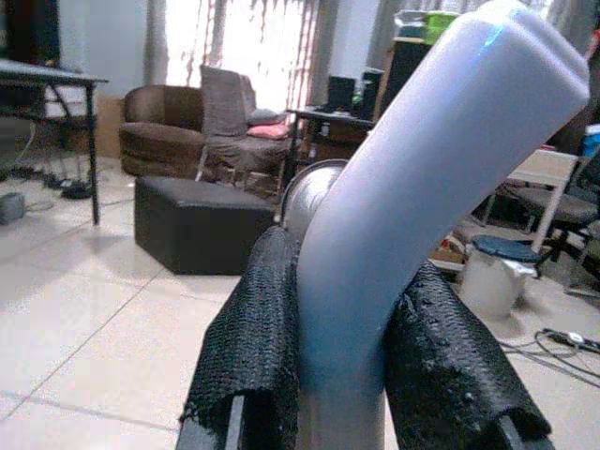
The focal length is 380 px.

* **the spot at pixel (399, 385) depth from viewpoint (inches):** 2.7
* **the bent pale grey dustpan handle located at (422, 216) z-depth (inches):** 2.5
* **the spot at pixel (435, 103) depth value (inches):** 2.5
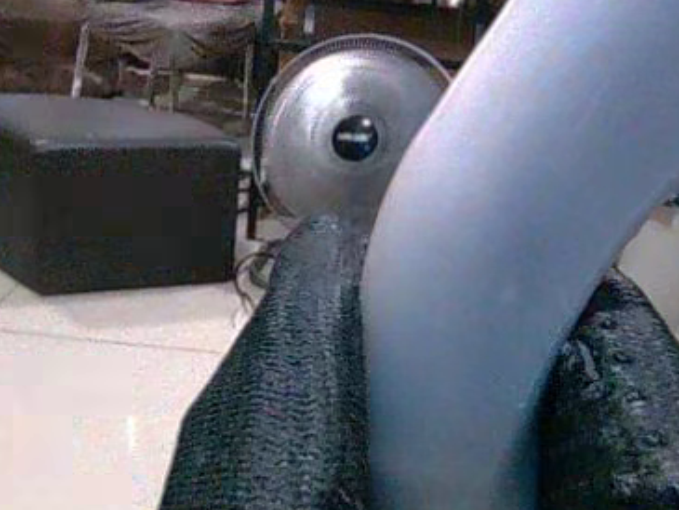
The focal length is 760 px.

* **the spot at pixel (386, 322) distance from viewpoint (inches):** 2.8
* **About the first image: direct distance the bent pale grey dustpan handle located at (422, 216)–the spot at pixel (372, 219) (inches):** 0.3
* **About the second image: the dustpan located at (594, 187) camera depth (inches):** 2.5
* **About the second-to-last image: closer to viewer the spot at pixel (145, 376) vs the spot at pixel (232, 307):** spot at pixel (232, 307)
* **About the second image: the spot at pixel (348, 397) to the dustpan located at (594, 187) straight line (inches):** 1.1
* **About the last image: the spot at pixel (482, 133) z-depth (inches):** 2.6
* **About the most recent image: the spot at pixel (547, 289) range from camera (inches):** 2.6
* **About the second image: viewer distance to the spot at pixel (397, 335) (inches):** 2.8
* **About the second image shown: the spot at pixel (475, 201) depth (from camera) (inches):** 2.6
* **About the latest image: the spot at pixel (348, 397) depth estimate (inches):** 2.5
